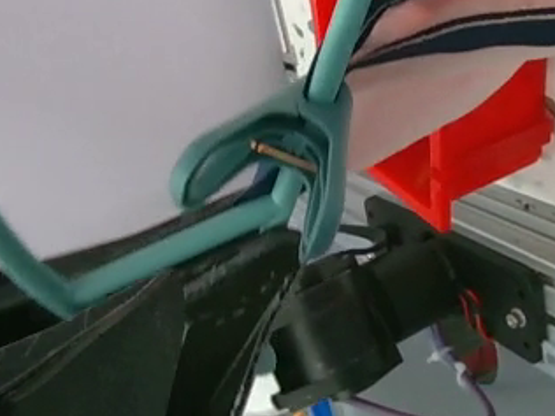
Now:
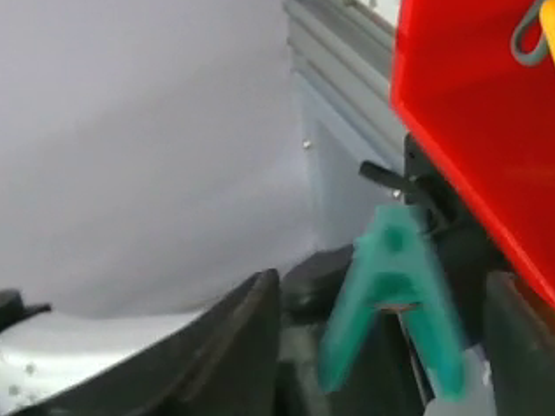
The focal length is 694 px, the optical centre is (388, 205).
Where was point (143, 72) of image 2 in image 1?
[172, 205]
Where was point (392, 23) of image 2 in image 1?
hidden
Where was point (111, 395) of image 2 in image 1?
on the gripper
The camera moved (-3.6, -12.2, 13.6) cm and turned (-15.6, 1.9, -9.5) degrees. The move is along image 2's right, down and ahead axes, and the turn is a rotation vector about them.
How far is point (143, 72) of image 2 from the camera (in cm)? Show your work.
In image 1: (172, 205)
Lens distortion: small
Corrected for the turn = (172, 205) rotated by (15.6, -1.9, 9.5) degrees = (155, -30)
Parallax in y = -30 - 72 = -102 px
Pixels from centre = -30 - 205 = -235 px
Depth = (focal length × move down - pixels from centre × move ahead) / parallax = (694 × (-12.2) - (-235) × 13.6) / (-102) = (-8466.8 - (-3196)) / (-102) = -5270.8 / (-102) = 51.7 cm
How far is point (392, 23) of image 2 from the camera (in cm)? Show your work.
In image 1: hidden, so can't triangulate
Depth ≈ 41.4 cm
